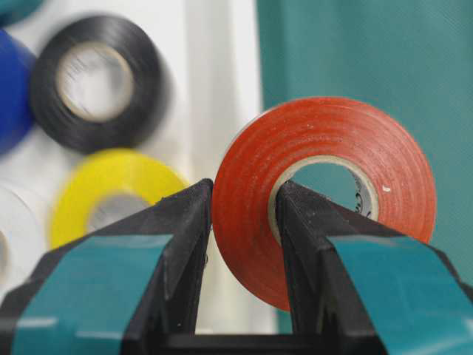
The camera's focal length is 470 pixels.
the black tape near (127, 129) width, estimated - 2.6 in.
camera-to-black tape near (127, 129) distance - 9.1 in.
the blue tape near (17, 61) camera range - 9.0 in.
